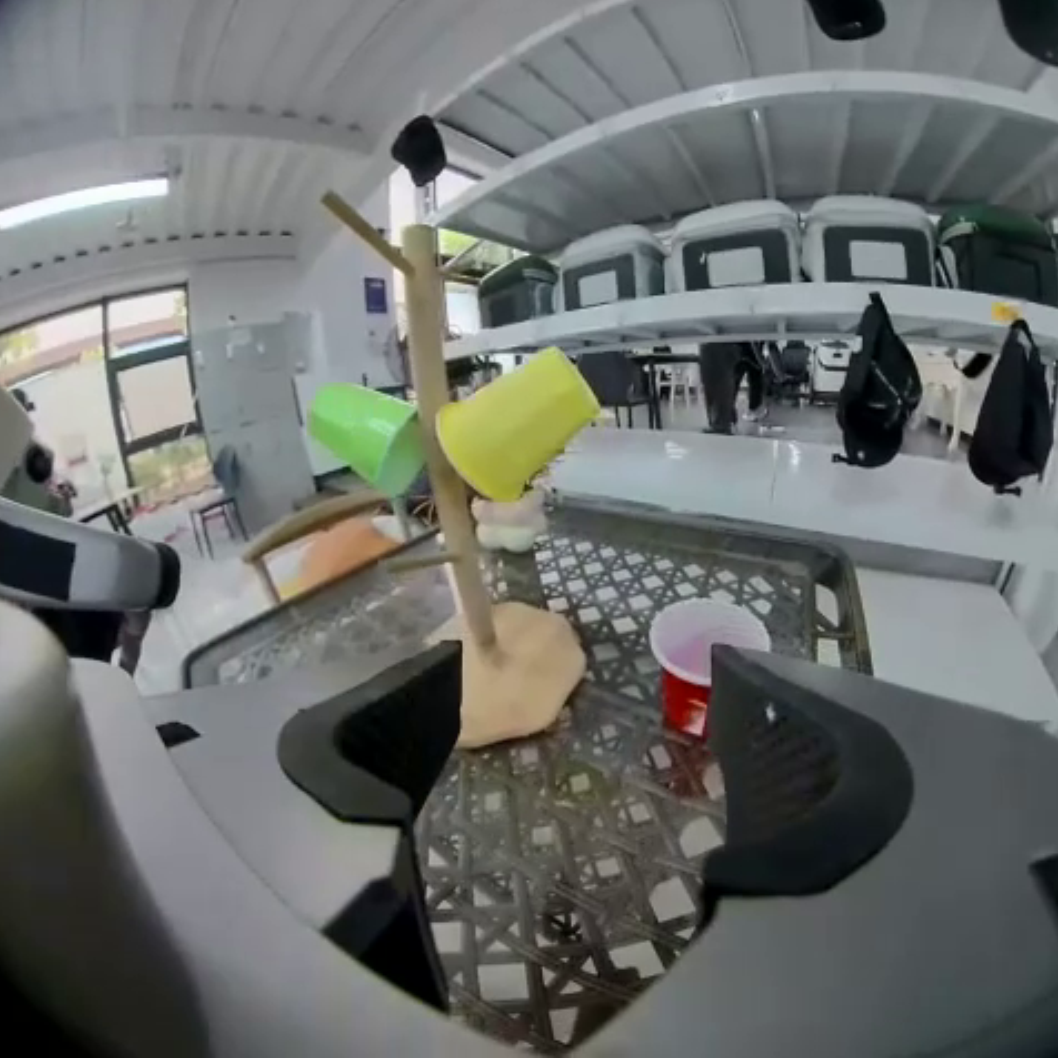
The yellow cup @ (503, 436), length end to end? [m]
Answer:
0.082 m
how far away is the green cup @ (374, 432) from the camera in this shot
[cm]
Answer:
19.0 cm
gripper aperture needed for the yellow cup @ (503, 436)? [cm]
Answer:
5.4 cm
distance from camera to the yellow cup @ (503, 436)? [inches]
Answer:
6.7 in
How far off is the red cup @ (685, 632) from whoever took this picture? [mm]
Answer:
205 mm
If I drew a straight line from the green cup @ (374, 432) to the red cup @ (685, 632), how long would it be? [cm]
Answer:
23.7 cm
